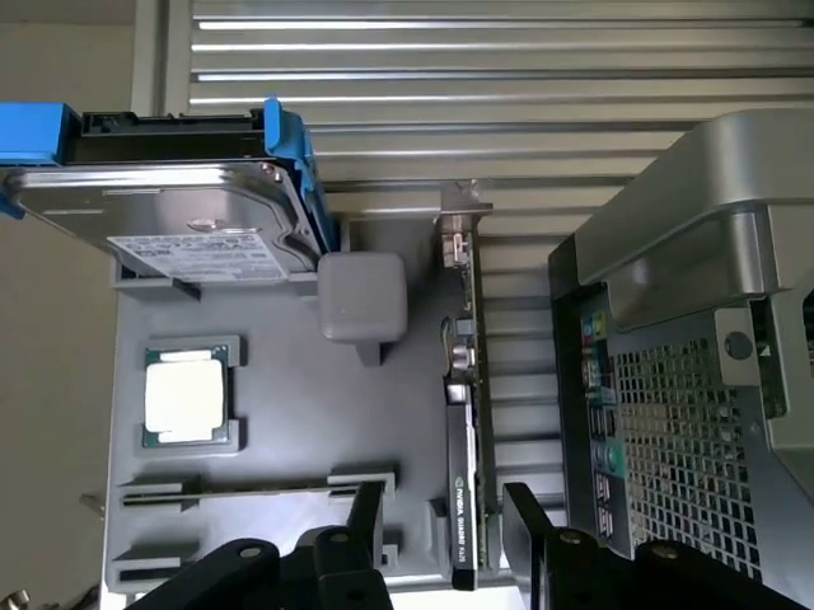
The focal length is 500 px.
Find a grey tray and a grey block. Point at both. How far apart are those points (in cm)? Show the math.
Grey tray: at (294, 420), depth ≈ 28.7 cm
Grey block: at (364, 299), depth ≈ 15.9 cm
Difference across the image ≈ 8.4 cm
Depth difference = 28.7 - 15.9 = 12.8 cm
Straight-line distance = √(difference across the image² + depth difference²) = √(8.4² + 12.8²) = 15.3 cm
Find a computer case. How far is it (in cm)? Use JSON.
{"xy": [686, 383], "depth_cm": 19.1}
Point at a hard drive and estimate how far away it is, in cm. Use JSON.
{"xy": [192, 221], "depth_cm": 19.2}
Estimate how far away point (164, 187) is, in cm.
16.3
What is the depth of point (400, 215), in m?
0.318
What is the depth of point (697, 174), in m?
0.159
